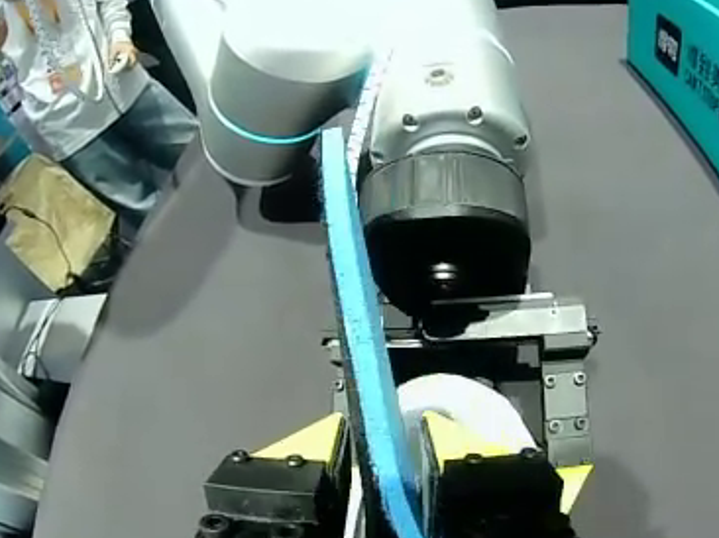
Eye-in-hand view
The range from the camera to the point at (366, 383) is 3.7 inches.
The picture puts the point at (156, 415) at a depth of 11.1 inches.
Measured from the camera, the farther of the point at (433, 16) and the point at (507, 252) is the point at (433, 16).
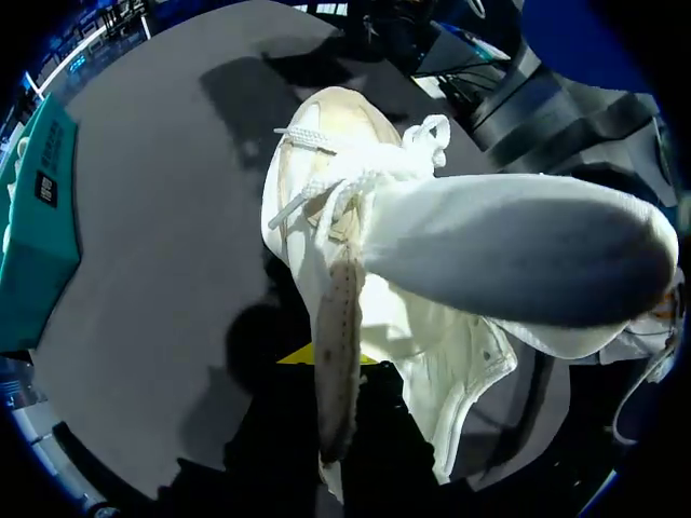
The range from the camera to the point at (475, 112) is 21.4 inches.
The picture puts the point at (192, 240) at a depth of 7.8 inches.
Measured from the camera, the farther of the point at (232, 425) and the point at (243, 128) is the point at (243, 128).
